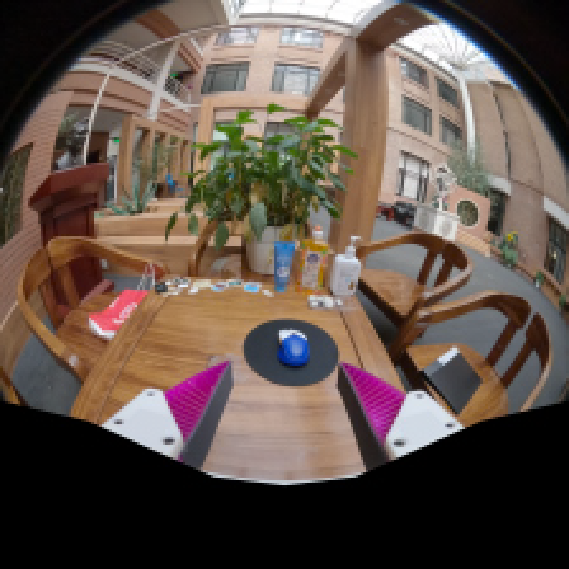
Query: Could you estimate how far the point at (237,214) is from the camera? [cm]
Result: 98.0 centimetres
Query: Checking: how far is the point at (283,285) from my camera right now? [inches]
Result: 28.0 inches
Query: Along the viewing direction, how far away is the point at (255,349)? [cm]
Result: 47.2 centimetres
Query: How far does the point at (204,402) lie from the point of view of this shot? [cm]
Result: 10.1 centimetres
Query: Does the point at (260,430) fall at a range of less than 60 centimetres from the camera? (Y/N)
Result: Y
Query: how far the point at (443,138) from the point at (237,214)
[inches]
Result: 365.2 inches
